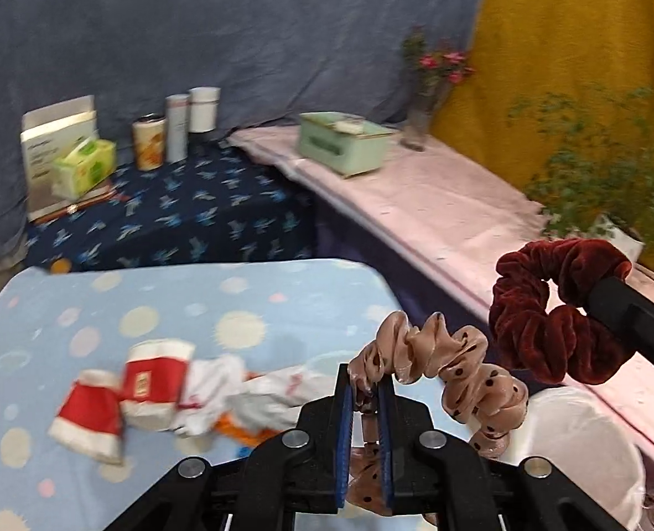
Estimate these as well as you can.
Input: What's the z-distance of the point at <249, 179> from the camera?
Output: Looking through the camera, the point at <249, 179> is about 84.1 cm away.
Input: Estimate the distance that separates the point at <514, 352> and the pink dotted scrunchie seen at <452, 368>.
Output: The straight-line distance between the point at <514, 352> and the pink dotted scrunchie seen at <452, 368> is 5.2 cm.
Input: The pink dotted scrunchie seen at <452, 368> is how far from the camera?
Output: The scene depth at the pink dotted scrunchie seen at <452, 368> is 10.1 cm.
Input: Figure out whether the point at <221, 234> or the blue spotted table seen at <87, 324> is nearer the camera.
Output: Of the blue spotted table seen at <87, 324> and the point at <221, 234>, nearest the camera position is the blue spotted table seen at <87, 324>.
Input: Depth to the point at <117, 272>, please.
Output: In camera coordinates, the point at <117, 272> has a depth of 45.3 cm.
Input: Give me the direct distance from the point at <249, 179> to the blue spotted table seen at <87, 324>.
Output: A string stretched from the point at <249, 179> to the blue spotted table seen at <87, 324> would measure 57.1 cm.
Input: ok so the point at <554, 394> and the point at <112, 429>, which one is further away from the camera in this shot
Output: Out of the point at <554, 394> and the point at <112, 429>, the one further from the camera is the point at <554, 394>.
